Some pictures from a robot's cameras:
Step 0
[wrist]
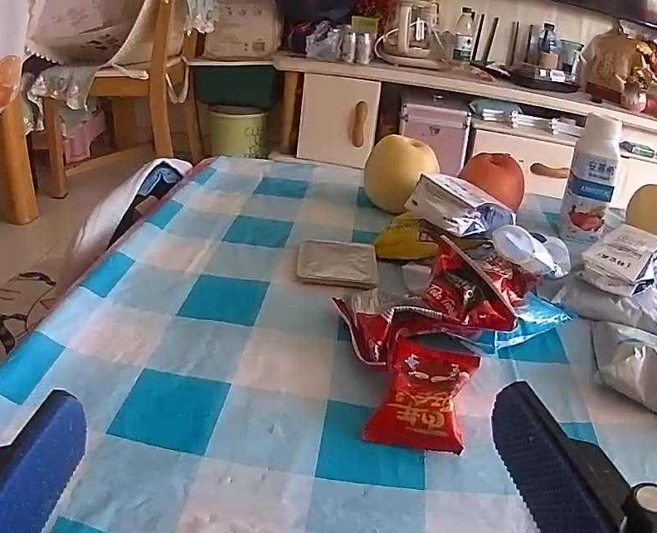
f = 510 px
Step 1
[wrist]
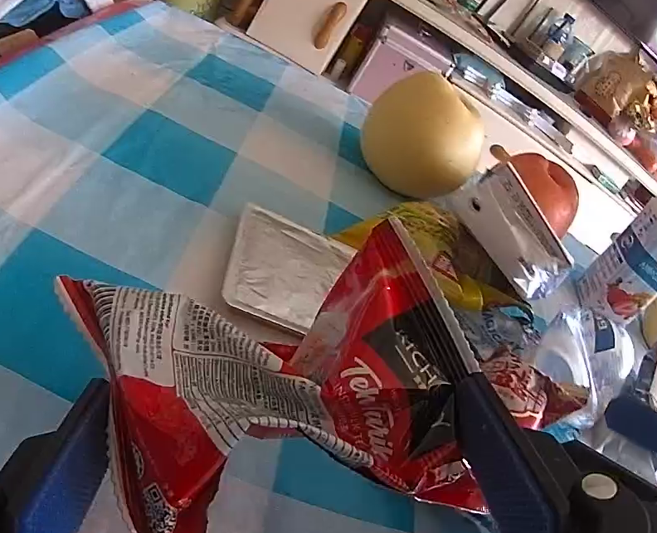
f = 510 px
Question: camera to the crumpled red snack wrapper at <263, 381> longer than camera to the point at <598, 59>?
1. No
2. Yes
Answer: 1

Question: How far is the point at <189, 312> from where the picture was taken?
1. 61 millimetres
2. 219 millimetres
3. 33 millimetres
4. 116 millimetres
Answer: 4

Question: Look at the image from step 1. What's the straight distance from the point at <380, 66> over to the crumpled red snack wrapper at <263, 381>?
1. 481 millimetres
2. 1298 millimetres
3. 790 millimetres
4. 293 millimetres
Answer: 2

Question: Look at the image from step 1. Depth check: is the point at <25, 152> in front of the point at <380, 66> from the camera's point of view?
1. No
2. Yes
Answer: 2

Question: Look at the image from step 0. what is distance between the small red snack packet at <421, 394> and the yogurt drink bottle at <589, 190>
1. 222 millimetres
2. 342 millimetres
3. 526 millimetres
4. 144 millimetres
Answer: 2

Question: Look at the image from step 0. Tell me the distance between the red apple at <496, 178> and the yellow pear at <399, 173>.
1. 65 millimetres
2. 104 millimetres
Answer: 2

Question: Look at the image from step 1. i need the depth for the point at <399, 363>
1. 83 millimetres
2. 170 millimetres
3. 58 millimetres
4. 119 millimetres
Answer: 4

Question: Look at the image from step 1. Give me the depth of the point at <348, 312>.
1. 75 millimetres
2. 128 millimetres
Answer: 2

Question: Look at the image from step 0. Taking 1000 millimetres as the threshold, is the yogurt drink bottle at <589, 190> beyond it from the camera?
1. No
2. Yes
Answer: 1

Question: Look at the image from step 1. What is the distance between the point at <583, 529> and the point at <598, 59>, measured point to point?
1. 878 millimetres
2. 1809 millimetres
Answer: 2

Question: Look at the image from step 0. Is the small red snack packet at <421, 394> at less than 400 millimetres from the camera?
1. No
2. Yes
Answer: 2

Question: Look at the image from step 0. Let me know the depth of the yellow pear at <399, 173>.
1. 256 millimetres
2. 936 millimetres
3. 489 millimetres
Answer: 3

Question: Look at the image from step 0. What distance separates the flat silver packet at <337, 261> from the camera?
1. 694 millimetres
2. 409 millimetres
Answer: 2

